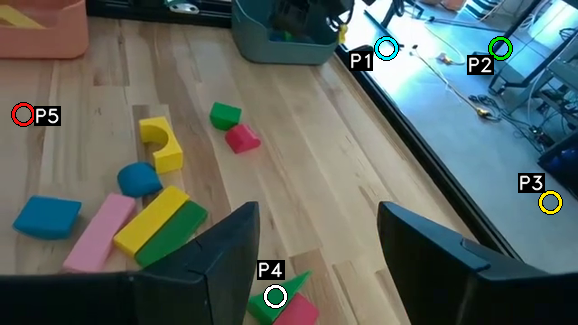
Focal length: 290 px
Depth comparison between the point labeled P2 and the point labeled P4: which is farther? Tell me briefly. The point labeled P2, I'd say.
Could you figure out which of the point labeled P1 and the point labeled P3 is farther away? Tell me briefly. The more distant is the point labeled P1.
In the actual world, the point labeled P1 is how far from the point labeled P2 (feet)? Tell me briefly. My estimate is 5.5 ft.
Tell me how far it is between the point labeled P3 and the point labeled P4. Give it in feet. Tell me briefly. It's about 8.5 ft.
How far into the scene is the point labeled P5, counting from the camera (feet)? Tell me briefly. 1.1 ft.
